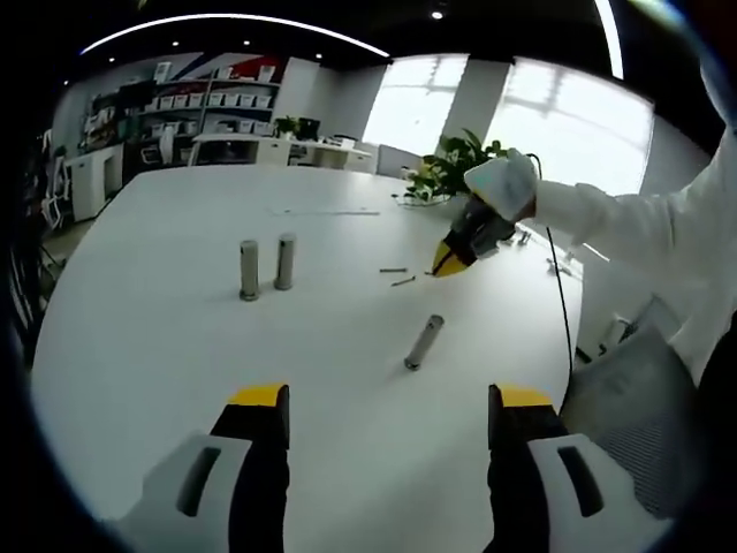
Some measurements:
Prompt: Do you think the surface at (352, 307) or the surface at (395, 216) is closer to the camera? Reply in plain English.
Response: The surface at (352, 307), it seems.

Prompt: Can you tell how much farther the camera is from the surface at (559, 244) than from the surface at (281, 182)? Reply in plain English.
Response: Approximately 122.0 cm.

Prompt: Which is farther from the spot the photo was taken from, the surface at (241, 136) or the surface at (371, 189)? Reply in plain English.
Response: Looks like the surface at (241, 136).

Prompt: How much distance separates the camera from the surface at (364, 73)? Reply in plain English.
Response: Looks like 353.2 cm.

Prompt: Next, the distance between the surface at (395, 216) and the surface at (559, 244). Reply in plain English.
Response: Looks like 204.5 cm.

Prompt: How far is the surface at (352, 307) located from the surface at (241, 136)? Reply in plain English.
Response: Approximately 331.8 cm.

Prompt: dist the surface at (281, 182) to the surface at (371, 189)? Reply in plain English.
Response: Roughly 35.6 cm in a straight line.

